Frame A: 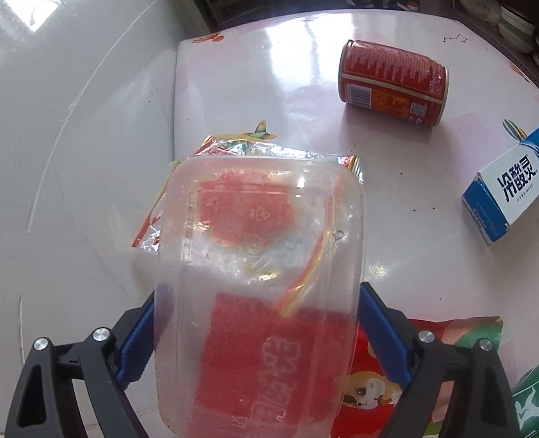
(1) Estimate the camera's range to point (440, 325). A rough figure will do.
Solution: 11 centimeters
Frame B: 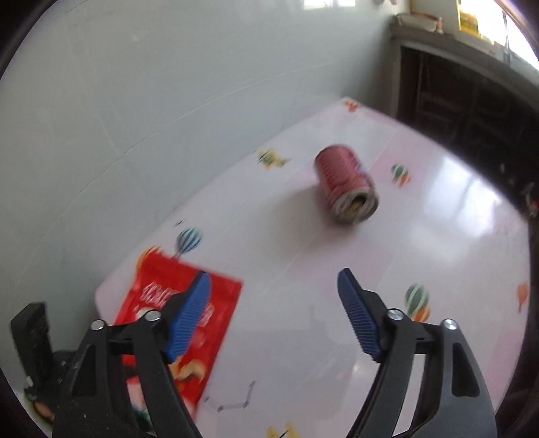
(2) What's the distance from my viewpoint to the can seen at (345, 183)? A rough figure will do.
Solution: 19 centimeters
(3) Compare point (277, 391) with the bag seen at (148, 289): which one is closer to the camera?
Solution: point (277, 391)
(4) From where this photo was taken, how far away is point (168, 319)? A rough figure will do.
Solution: 7 centimeters
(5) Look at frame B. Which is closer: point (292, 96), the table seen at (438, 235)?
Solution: the table seen at (438, 235)
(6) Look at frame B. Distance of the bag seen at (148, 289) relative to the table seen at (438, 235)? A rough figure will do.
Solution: 36 centimeters
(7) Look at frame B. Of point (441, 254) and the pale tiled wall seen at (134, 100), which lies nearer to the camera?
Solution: point (441, 254)
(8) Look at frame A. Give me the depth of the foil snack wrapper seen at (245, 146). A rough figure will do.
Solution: 21 centimeters
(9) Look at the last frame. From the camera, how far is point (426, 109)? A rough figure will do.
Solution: 95 centimeters
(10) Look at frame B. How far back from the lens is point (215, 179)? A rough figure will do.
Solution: 33 centimeters
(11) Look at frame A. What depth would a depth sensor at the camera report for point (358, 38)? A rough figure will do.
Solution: 25 centimeters
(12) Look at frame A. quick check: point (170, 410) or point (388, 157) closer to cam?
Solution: point (170, 410)
